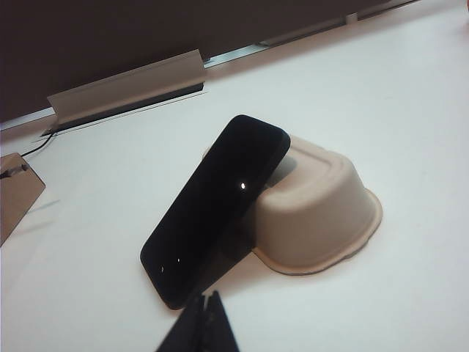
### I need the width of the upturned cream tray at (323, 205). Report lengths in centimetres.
9 centimetres

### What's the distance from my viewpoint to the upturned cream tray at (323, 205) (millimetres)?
237 millimetres

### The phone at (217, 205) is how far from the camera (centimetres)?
26 centimetres

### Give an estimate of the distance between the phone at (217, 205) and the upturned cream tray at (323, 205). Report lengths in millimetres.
80 millimetres

